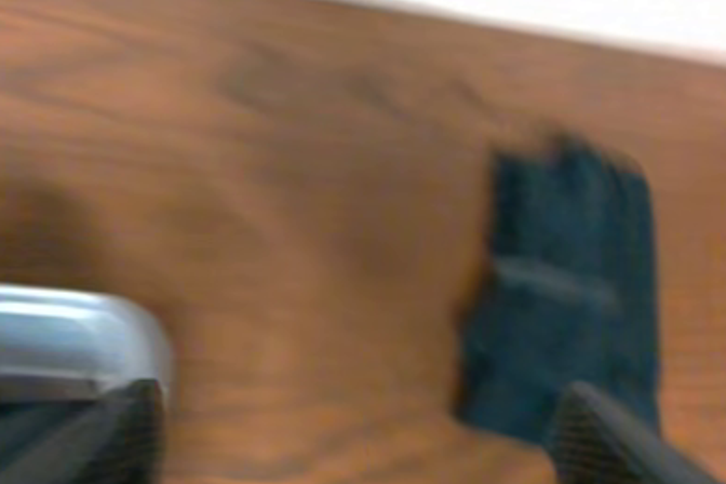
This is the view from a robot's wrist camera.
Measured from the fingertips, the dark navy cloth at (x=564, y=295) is fourteen inches away.
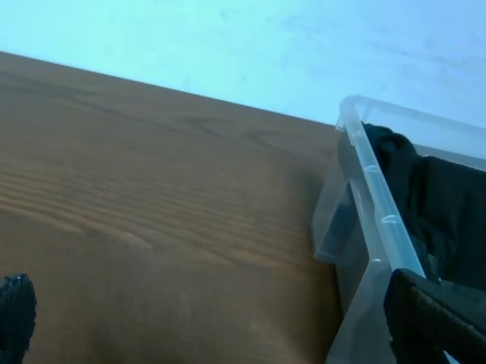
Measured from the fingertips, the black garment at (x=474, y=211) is eight inches away.
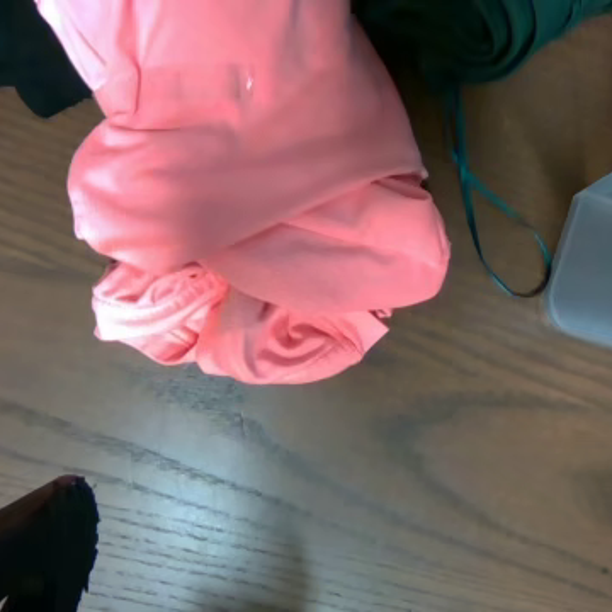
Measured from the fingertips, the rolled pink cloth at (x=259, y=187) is six inches away.
